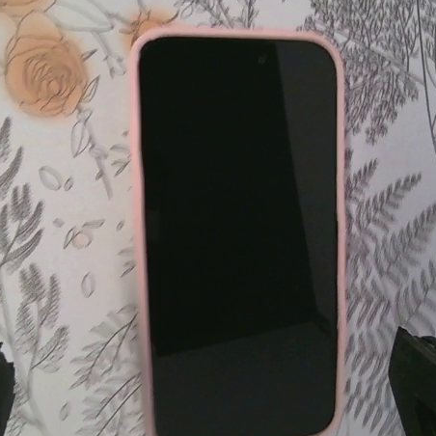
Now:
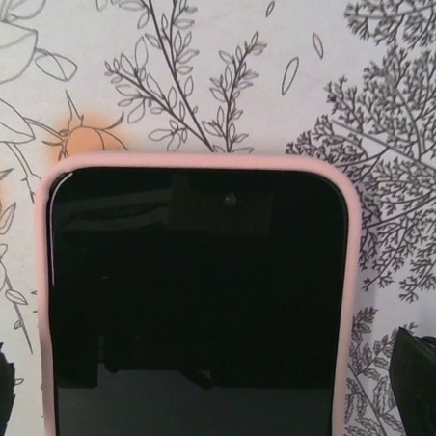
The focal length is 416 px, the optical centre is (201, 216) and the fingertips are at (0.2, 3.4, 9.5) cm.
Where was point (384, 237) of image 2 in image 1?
[352, 100]
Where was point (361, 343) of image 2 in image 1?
[347, 175]
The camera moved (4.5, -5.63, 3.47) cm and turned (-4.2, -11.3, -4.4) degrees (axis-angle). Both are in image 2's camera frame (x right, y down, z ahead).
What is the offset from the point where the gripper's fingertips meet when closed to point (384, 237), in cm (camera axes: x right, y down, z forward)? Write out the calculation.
Match in image 1: (352, 100)
Lens distortion: small
With the camera's turn undone = (352, 100) rotated by (4.2, 11.3, 4.4) degrees = (470, 69)
Disparity in y = 69 - 237 = -168 px
Pixels from centre = 69 - 216 = -147 px
Depth = (focal length × move down - pixels from centre × move ahead) / disparity = (416 × (-5.63) - (-147) × 3.47) / (-168) = (-2342.08 - (-510.09)) / (-168) = -1831.99 / (-168) = 10.9 cm
Right of the camera = (x - centre x) × depth / focal length = (384 - 201) × 10.9 / 416 = 4.8 cm
Down from the camera = (y - centre y) × depth / focal length = (237 - 216) × 10.9 / 416 = 0.6 cm
From the fingertips = (right, down, depth) - fingertips = (4.8, 0.6, 10.9) - (0.2, 3.4, 9.5) = (4.6, -2.8, 1.4) cm
Between the fingers? no
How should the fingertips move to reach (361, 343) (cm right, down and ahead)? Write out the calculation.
Match in image 1: (347, 175)
Lens distortion: small
With the camera's turn undone = (347, 175) rotated by (4.2, 11.3, 4.4) degrees = (454, 154)
Disparity in y = 154 - 343 = -189 px
Pixels from centre = 154 - 216 = -62 px
Depth = (focal length × move down - pixels from centre × move ahead) / disparity = (416 × (-5.63) - (-62) × 3.47) / (-189) = (-2342.08 - (-215.14)) / (-189) = -2126.94 / (-189) = 11.3 cm
Right of the camera = (x - centre x) × depth / focal length = (361 - 201) × 11.3 / 416 = 4.3 cm
Down from the camera = (y - centre y) × depth / focal length = (343 - 216) × 11.3 / 416 = 3.4 cm
From the fingertips = (right, down, depth) - fingertips = (4.3, 3.4, 11.3) - (0.2, 3.4, 9.5) = (4.1, 0.0, 1.8) cm
Between the fingers? no
